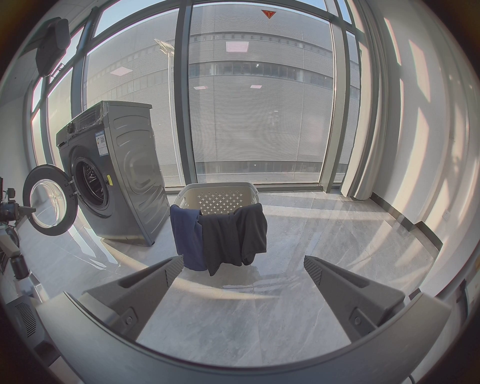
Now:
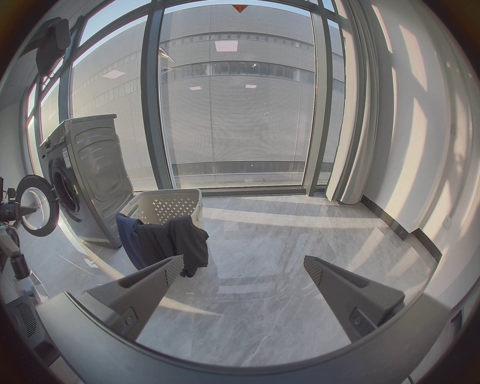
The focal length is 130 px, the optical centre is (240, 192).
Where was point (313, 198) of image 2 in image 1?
[330, 195]
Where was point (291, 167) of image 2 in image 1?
[310, 166]
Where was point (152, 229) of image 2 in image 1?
[219, 219]
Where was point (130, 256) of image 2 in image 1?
[180, 250]
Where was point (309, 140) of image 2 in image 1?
[326, 143]
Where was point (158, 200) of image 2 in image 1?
[204, 193]
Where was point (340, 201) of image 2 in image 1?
[354, 197]
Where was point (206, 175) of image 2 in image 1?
[232, 172]
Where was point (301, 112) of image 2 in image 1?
[321, 116]
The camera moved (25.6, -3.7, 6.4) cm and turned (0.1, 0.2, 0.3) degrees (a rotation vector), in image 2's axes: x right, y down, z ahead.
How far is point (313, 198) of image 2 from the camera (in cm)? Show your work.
In image 1: (330, 195)
Lens distortion: too large to triangulate
Estimated depth ≈ 123.2 cm
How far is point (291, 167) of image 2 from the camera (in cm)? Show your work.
In image 1: (310, 166)
Lens distortion: too large to triangulate
Estimated depth ≈ 128.8 cm
